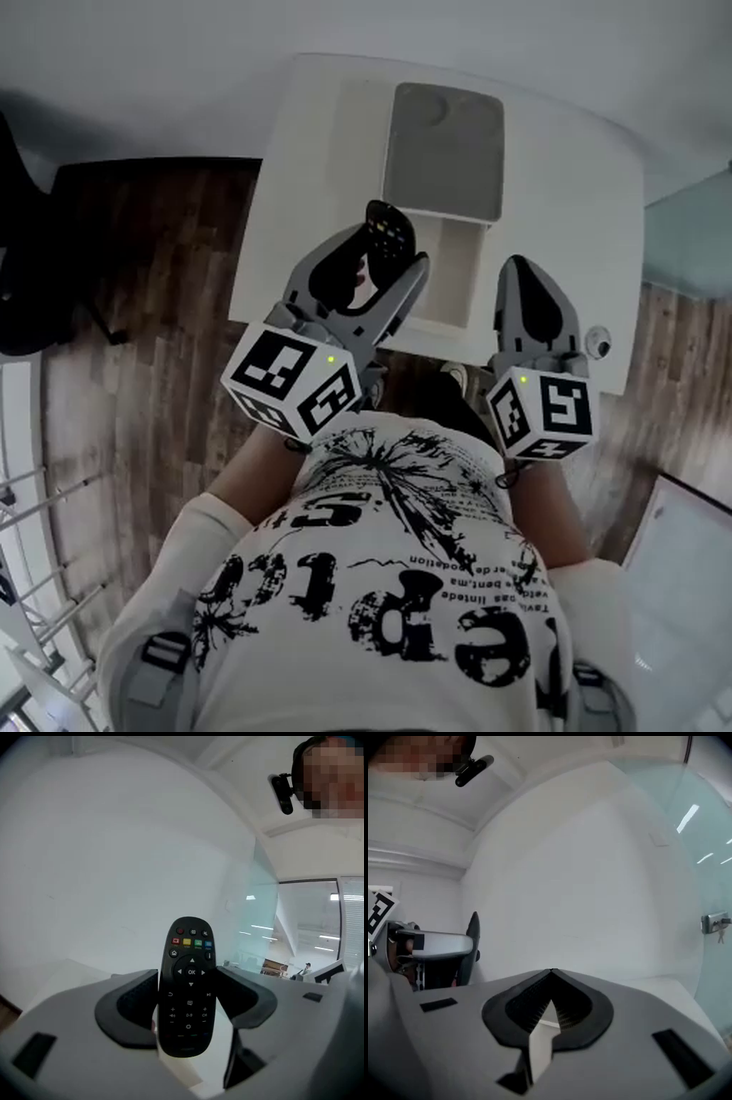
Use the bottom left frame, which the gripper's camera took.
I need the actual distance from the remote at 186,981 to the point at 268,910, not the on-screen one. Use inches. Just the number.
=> 55.5
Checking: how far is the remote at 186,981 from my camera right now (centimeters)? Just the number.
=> 9.8
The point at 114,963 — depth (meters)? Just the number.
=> 0.481
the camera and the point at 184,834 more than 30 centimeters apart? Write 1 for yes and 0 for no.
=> 1
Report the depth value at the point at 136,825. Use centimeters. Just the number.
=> 45.7
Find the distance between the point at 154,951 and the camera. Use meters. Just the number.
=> 0.576
